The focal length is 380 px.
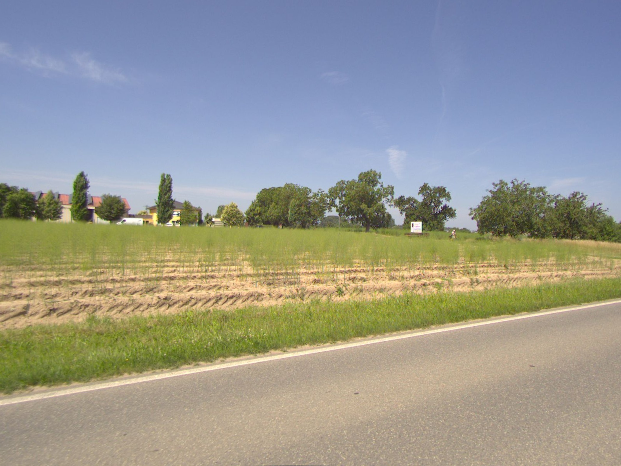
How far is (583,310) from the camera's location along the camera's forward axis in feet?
27.3

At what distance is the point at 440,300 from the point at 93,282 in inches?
332

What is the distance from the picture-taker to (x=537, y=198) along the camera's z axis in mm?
52774

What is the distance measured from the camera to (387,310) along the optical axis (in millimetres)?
7019

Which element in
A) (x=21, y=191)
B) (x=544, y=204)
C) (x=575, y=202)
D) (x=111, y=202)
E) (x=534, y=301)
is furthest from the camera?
(x=111, y=202)

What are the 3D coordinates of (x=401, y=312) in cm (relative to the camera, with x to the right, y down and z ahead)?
(165, 139, 702)

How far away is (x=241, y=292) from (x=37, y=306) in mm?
4117

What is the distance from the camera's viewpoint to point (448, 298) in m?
8.36

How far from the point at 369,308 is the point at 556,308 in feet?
13.9

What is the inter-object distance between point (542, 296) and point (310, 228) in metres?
46.3

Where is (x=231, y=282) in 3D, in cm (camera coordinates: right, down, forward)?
(-234, 141, 1124)

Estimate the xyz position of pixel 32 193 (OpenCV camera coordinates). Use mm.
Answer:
(-54041, -7373, 72234)

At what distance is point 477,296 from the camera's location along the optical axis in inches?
354

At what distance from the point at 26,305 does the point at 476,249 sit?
20.0m

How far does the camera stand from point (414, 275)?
15274 millimetres

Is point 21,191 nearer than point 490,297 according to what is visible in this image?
No

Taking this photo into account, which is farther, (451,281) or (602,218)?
(602,218)

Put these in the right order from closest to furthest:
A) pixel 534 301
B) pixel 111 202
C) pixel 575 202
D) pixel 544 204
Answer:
1. pixel 534 301
2. pixel 544 204
3. pixel 575 202
4. pixel 111 202

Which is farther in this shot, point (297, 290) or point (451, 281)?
point (451, 281)

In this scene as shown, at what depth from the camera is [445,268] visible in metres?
16.4

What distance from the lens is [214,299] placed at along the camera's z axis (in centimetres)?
881

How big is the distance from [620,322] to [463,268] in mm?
9897

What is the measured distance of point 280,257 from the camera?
12.2 meters
